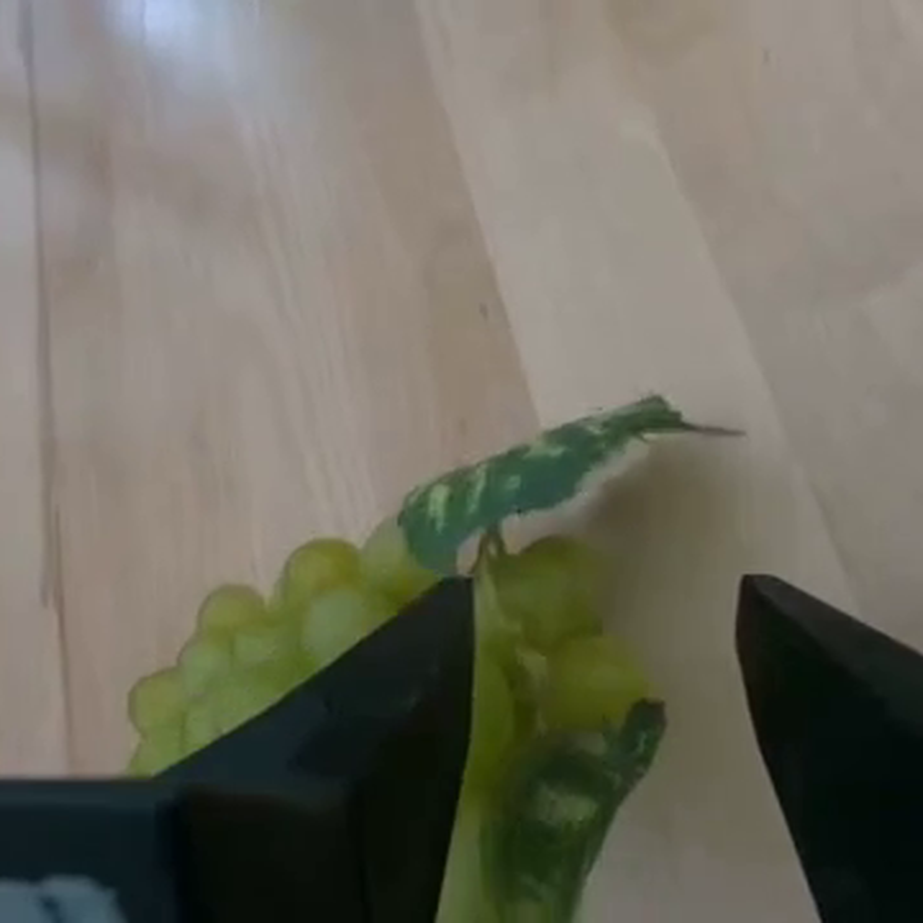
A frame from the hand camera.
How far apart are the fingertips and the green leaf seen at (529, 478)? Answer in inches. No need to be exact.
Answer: 1 in in a straight line.
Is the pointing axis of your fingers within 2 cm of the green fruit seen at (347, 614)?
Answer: No
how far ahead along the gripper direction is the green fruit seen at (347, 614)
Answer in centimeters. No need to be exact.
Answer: Approx. 2 cm.
